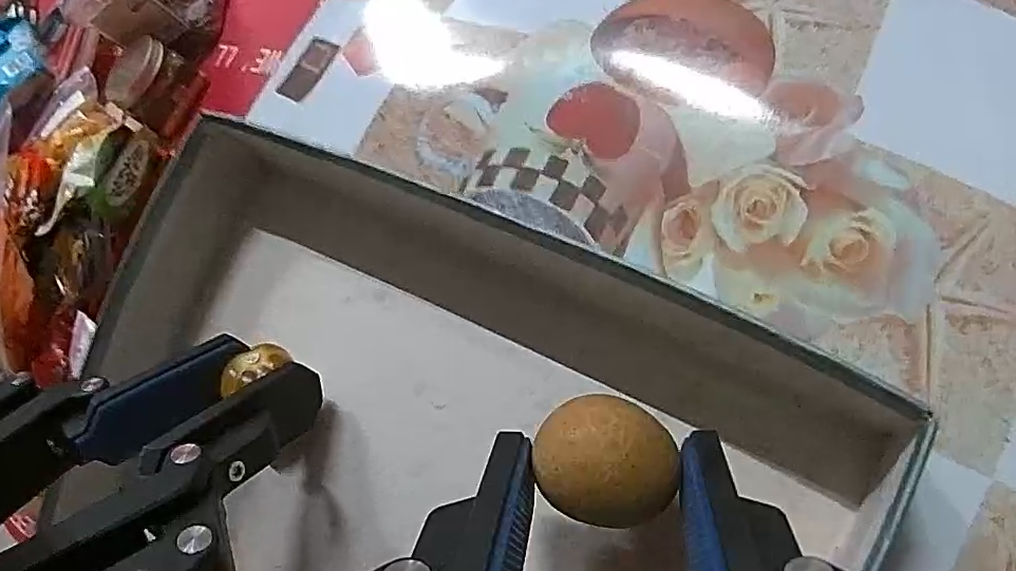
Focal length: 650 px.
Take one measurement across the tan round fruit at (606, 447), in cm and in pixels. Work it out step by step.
Physical size: about 2.5 cm
Edge pixels: (606, 394), (606, 528)
Apparent size = 528 - 394 = 134 px
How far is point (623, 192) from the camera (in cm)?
16.4
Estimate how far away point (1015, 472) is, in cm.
12.1
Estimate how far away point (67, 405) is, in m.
0.119
